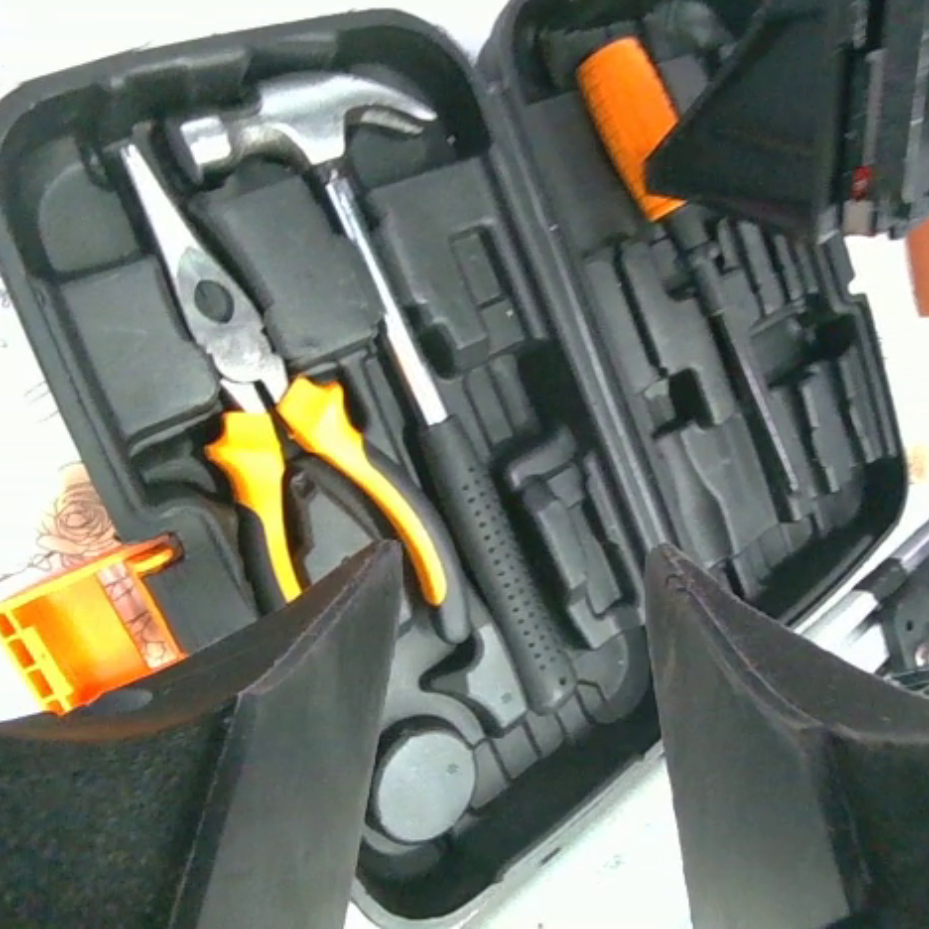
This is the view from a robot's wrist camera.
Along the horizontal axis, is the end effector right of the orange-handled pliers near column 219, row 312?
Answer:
Yes.
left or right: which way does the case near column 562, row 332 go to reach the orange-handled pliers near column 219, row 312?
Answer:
left
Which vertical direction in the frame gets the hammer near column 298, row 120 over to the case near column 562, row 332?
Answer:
down
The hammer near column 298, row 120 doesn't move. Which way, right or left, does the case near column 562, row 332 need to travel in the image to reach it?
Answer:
left
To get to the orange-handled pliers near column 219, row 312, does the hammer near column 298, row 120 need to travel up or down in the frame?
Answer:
down
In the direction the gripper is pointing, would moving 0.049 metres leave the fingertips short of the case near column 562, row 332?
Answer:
Yes.
